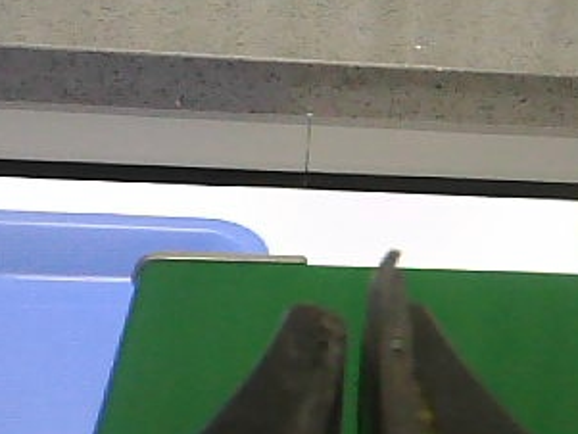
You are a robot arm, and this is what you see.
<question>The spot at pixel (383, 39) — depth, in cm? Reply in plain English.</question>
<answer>Along the camera's viewing axis, the spot at pixel (383, 39) is 62.5cm out.</answer>
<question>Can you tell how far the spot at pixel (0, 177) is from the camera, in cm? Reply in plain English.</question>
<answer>Looking through the camera, the spot at pixel (0, 177) is about 64.8cm away.</answer>
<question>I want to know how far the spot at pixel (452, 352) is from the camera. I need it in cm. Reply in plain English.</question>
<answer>The spot at pixel (452, 352) appears at a camera distance of 10.1cm.</answer>
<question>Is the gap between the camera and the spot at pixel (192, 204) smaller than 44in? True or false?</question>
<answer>True</answer>
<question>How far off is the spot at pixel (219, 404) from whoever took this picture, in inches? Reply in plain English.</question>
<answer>The spot at pixel (219, 404) lies at roughly 15.0in from the camera.</answer>
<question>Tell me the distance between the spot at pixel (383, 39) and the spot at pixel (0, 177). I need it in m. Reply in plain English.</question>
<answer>The distance from the spot at pixel (383, 39) to the spot at pixel (0, 177) is 0.272m.</answer>
